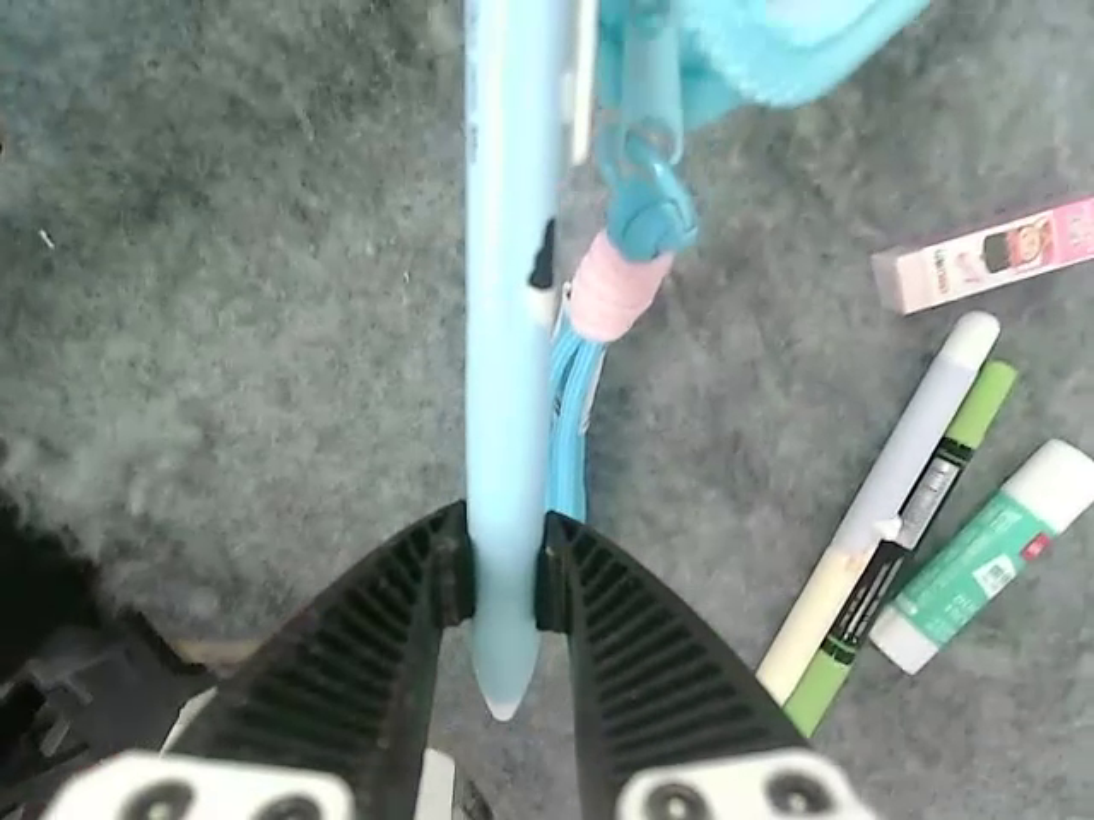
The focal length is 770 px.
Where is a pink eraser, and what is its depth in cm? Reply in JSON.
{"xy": [944, 272], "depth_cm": 20.3}
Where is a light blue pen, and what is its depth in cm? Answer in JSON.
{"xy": [518, 38], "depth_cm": 9.0}
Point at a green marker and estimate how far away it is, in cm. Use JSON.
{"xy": [829, 667], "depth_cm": 23.7}
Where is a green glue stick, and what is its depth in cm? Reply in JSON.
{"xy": [1050, 491], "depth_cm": 22.4}
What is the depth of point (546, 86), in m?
0.093
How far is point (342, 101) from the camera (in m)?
0.192
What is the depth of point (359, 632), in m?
0.099
